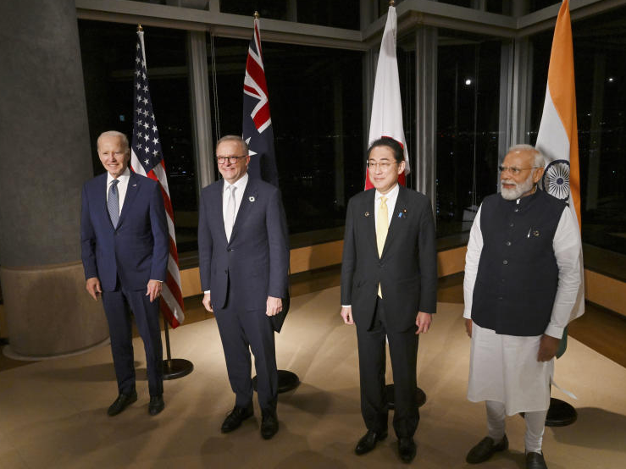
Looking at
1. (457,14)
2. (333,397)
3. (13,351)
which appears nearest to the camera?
(333,397)

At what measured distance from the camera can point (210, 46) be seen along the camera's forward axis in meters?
6.17

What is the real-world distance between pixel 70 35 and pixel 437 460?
4.03 metres

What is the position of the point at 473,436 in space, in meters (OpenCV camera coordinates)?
(0.91, 1.14, 2.85)

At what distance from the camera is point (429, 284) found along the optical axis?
8.24ft

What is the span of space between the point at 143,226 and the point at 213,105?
3575mm

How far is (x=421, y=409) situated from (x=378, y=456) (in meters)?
0.59

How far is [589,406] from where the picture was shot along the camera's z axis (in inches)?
123

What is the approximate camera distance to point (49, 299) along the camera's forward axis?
4292mm

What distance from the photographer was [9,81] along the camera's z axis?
4024mm

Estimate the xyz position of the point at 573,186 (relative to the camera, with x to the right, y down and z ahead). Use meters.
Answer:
(1.49, -0.27, 2.86)

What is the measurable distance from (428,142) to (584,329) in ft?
9.60

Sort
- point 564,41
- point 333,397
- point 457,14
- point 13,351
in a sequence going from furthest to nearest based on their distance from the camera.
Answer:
1. point 457,14
2. point 13,351
3. point 333,397
4. point 564,41

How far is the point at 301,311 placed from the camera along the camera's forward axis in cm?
531

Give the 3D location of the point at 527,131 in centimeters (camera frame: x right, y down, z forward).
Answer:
(283, -136, 664)

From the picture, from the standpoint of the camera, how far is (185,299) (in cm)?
595

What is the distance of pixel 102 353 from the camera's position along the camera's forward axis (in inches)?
171

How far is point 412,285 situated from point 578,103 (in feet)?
14.6

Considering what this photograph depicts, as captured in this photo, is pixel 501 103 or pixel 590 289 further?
pixel 501 103

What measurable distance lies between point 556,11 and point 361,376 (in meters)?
4.95

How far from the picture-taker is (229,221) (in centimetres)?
287

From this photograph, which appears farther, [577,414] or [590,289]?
[590,289]
